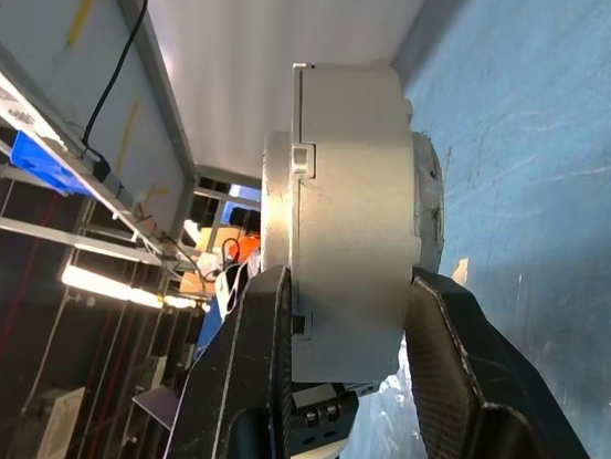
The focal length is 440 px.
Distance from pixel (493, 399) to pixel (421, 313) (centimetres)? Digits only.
2.6
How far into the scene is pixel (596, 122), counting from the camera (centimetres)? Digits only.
20.8
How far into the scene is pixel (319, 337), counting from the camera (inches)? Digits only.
3.8
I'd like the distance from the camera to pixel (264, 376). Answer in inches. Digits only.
2.5
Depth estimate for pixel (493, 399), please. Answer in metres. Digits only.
0.060
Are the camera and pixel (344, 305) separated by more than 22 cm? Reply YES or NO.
NO
